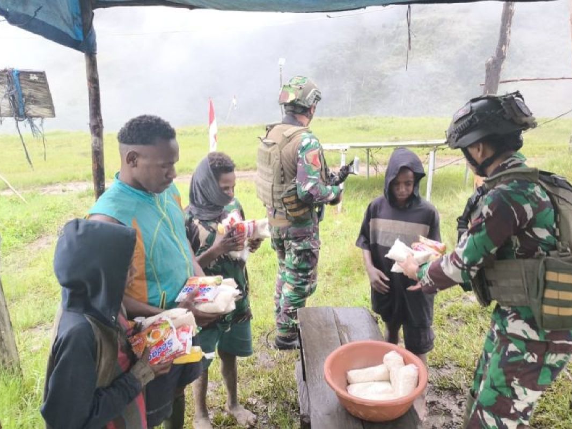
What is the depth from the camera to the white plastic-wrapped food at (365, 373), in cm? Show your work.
Edge pixels: (346, 376), (389, 372)
Physical size parallel to the image plane ≈ 22.1 cm
Size in pixels = √((389 - 346)² + (376 - 372)²) = 43 px
Focal length ≈ 410 px
Depth = focal length · physical size / size in pixels = 410 · 22.1 / 43 = 210.7 cm
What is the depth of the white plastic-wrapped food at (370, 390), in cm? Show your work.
Edge pixels: (348, 392), (392, 388)
Physical size parallel to the image plane ≈ 21.7 cm
Size in pixels = √((392 - 348)² + (392 - 388)²) = 44 px
Depth = focal length · physical size / size in pixels = 410 · 21.7 / 44 = 202.2 cm
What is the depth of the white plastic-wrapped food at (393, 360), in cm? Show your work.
Edge pixels: (383, 364), (402, 356)
Physical size parallel to the image plane ≈ 10.6 cm
Size in pixels = √((402 - 383)² + (364 - 356)²) = 21 px
Depth = focal length · physical size / size in pixels = 410 · 10.6 / 21 = 207.0 cm
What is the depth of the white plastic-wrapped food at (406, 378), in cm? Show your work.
Edge pixels: (404, 365), (404, 396)
Physical size parallel to the image plane ≈ 15.1 cm
Size in pixels = 396 - 365 = 31 px
Depth = focal length · physical size / size in pixels = 410 · 15.1 / 31 = 199.7 cm
